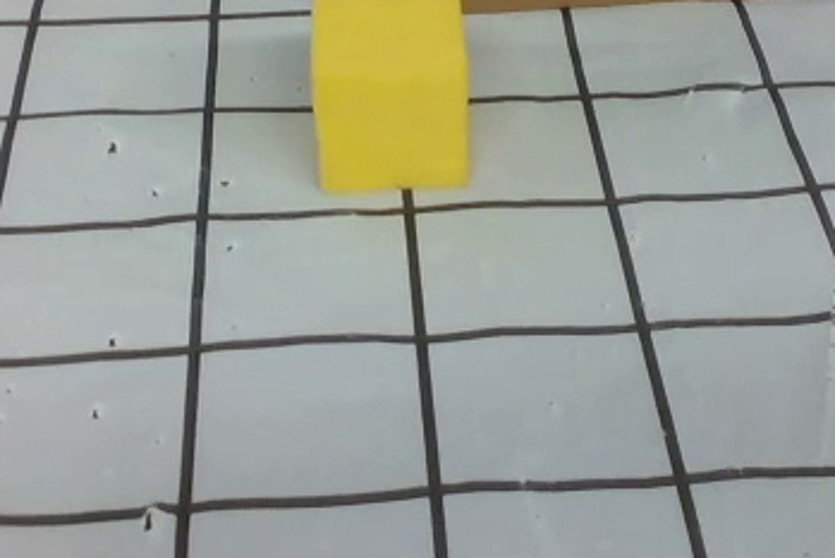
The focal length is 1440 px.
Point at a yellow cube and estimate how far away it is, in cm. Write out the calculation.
Pixel: (391, 53)
Opposite edges: (315, 91), (468, 86)
Size in pixels = sqrt((468 - 315)^2 + (91 - 86)^2) = 153 px
Real size: about 3.5 cm
Depth = focal length * real size / size in pixels = 1440 * 3.5 / 153 = 32.9 cm
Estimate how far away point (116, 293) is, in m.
0.32
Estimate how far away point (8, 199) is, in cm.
34.4
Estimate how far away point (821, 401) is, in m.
0.30
